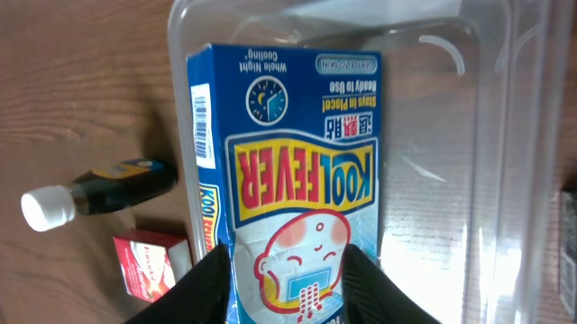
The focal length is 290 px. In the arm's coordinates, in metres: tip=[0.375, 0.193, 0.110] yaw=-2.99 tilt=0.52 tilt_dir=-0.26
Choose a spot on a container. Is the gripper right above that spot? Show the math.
Container: at (473, 52)
Going straight down, the gripper lands at: (342, 205)
Error right in the image ≈ 0.051 m
Error up in the image ≈ 0.076 m
Image right, in the arm's axes = (cos(yaw), sin(yaw)) = (cos(-2.99), sin(-2.99)) = (-0.989, -0.151)
Image up, in the arm's axes = (-sin(yaw), cos(yaw)) = (0.151, -0.989)
Move = error right × image right + error up × image up = 0.051 × (-0.989, -0.151) + 0.076 × (0.151, -0.989) = (-0.039, -0.083) m
New position = tip + move = (0.375, 0.193) + (-0.039, -0.083) = (0.336, 0.110) m
Length of the move = √((-0.039)² + (-0.083)²) = 0.092 m
Lined up (within 0.02 m)? 0.092 ≥ 0.02, so no
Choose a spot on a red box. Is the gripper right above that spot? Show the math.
Red box: at (153, 253)
Going straight down, the gripper lands at: (342, 205)
Error right in the image ≈ -0.197 m
Error up in the image ≈ -0.099 m
Image right, in the arm's axes = (cos(yaw), sin(yaw)) = (cos(-2.99), sin(-2.99)) = (-0.989, -0.151)
Image up, in the arm's axes = (-sin(yaw), cos(yaw)) = (0.151, -0.989)
Move = error right × image right + error up × image up = -0.197 × (-0.989, -0.151) + (-0.099) × (0.151, -0.989) = (0.180, 0.128) m
New position = tip + move = (0.375, 0.193) + (0.180, 0.128) = (0.555, 0.321) m
Length of the move = √(0.180² + 0.128²) = 0.221 m
Lined up (within 0.02 m)? 0.221 ≥ 0.02, so no
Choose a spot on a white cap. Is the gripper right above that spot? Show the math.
White cap: at (49, 210)
Going straight down, the gripper lands at: (342, 205)
Error right in the image ≈ -0.194 m
Error up in the image ≈ -0.024 m
Image right, in the arm's axes = (cos(yaw), sin(yaw)) = (cos(-2.99), sin(-2.99)) = (-0.989, -0.151)
Image up, in the arm's axes = (-sin(yaw), cos(yaw)) = (0.151, -0.989)
Move = error right × image right + error up × image up = -0.194 × (-0.989, -0.151) + (-0.024) × (0.151, -0.989) = (0.188, 0.053) m
New position = tip + move = (0.375, 0.193) + (0.188, 0.053) = (0.563, 0.246) m
Length of the move = √(0.188² + 0.053²) = 0.195 m
Lined up (within 0.02 m)? 0.195 ≥ 0.02, so no
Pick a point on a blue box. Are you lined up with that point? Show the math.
Blue box: at (287, 103)
Going straight down, the gripper lands at: (342, 205)
Error right in the image ≈ -0.017 m
Error up in the image ≈ 0.050 m
Image right, in the arm's axes = (cos(yaw), sin(yaw)) = (cos(-2.99), sin(-2.99)) = (-0.989, -0.151)
Image up, in the arm's axes = (-sin(yaw), cos(yaw)) = (0.151, -0.989)
Move = error right × image right + error up × image up = -0.017 × (-0.989, -0.151) + 0.050 × (0.151, -0.989) = (0.024, -0.047) m
New position = tip + move = (0.375, 0.193) + (0.024, -0.047) = (0.399, 0.146) m
Length of the move = √(0.024² + (-0.047)²) = 0.053 m
Lined up (within 0.02 m)? 0.053 ≥ 0.02, so no
